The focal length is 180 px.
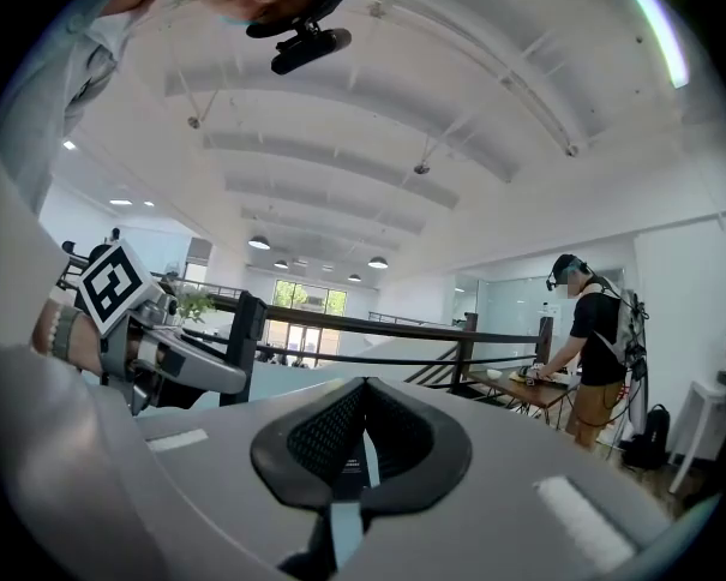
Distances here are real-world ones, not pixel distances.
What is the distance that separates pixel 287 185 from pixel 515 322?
20.716ft

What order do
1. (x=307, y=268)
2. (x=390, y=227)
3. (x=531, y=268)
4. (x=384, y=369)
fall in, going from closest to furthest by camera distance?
(x=384, y=369)
(x=531, y=268)
(x=390, y=227)
(x=307, y=268)

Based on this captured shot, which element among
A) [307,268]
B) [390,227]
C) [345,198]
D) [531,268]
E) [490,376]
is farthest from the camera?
[307,268]

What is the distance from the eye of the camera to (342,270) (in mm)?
6716

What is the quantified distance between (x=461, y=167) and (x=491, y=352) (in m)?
3.669

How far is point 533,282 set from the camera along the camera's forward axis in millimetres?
3105

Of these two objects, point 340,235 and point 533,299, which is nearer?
point 533,299

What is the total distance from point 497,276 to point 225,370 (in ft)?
16.817

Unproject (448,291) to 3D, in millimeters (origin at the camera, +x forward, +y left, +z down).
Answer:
(3995, -2000, 15)

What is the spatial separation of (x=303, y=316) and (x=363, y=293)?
5.817m

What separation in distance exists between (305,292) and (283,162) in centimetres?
434.0

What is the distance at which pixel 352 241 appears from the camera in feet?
19.541

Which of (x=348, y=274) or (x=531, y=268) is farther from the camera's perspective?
(x=348, y=274)

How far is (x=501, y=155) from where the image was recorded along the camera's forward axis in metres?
1.928

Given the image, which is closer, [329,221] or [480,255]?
[480,255]

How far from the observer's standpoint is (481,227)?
9.455 ft

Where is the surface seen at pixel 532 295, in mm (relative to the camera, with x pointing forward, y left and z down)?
(3099, -3732, 126)

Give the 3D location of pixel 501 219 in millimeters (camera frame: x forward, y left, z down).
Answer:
(2471, -2318, -1204)

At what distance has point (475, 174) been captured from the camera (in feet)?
8.292

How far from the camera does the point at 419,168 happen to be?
75.84 inches

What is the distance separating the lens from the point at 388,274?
6.700 meters

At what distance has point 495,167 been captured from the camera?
2125 millimetres

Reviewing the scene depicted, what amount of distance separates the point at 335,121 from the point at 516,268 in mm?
4381
